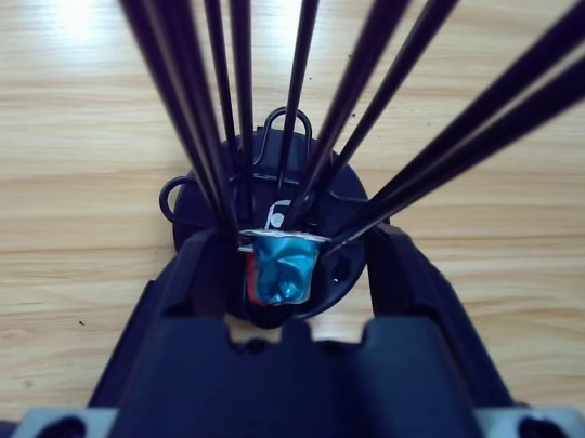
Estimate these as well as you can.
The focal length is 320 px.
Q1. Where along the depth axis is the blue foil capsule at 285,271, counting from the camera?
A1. 4.3 inches

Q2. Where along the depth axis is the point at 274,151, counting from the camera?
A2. 7.2 inches

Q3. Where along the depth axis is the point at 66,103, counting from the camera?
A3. 7.6 inches

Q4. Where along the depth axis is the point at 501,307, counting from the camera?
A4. 7.5 inches

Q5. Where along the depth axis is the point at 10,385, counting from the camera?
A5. 6.0 inches

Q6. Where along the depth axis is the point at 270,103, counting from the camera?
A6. 8.1 inches

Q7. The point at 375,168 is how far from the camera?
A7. 8.1 inches

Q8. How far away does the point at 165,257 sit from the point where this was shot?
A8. 6.9 inches

